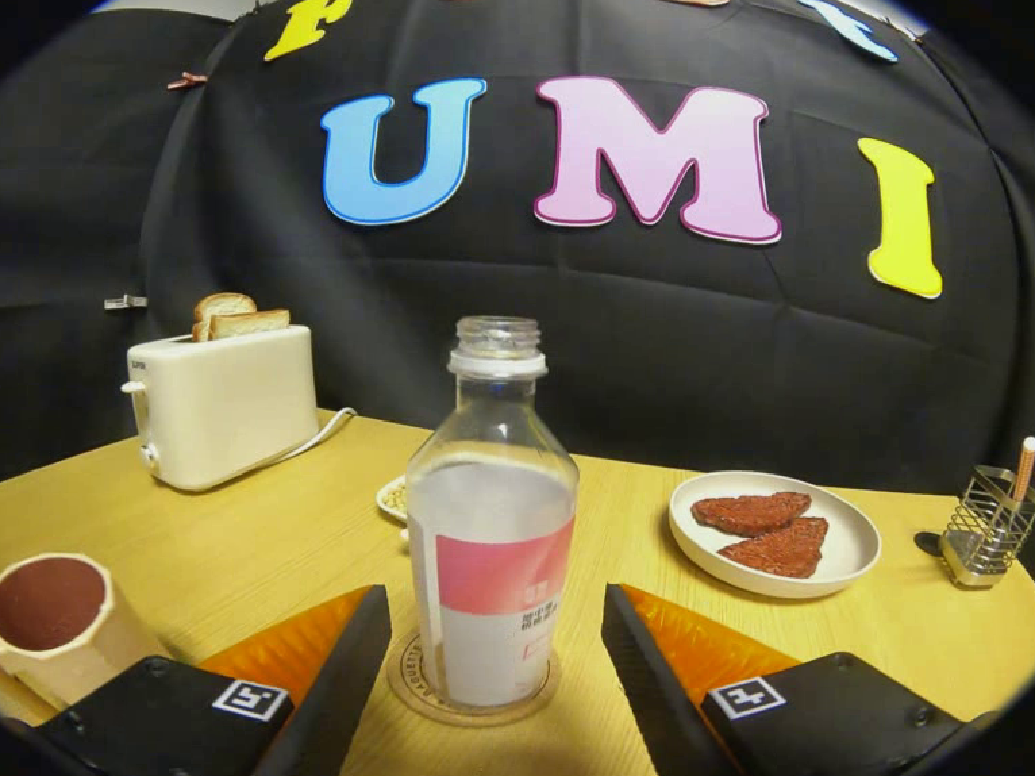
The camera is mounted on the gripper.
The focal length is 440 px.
Q1. Which side of centre would the plate seen at (850, 540) appear on in a copy of this photo wrongly mirrored left-to-right twice, left or right?
A1. Right

Q2. Assuming grippers parked at each side edge of the image and the closer one picks things up, will the right gripper pick up the plate seen at (850, 540)?
A2. Yes

Q3. Which way, leftward or rightward in the camera's view, must the bottle seen at (489, 481) be slid to knock into the white toaster?
A3. Leftward

Q4. Suppose a light puff of air blows the white toaster slightly toward the camera's left. Do the white toaster and the bottle seen at (489, 481) end up further apart or closer together?
A4. Further apart

